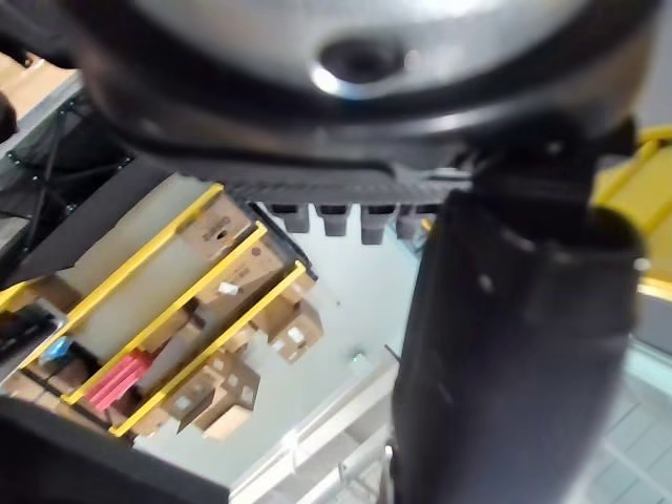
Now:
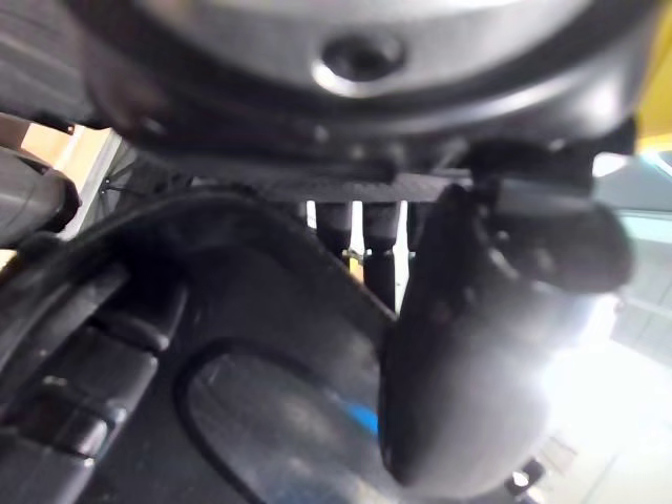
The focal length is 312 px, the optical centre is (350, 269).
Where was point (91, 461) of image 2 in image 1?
out of view
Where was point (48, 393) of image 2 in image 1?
out of view
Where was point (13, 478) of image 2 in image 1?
out of view
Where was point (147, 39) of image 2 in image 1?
on the gripper
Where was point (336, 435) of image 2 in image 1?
out of view
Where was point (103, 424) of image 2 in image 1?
out of view
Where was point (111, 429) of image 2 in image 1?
out of view
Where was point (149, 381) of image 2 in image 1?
out of view
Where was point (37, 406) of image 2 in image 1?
out of view
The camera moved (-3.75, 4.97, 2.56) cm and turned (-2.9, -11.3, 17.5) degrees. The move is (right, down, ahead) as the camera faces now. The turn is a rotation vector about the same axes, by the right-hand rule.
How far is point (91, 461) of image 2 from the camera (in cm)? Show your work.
Same point in image 1: out of view, so can't triangulate
Estimated depth ≈ 8.9 cm
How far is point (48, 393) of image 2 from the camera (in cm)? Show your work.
Same point in image 1: out of view, so can't triangulate
Estimated depth ≈ 8.8 cm
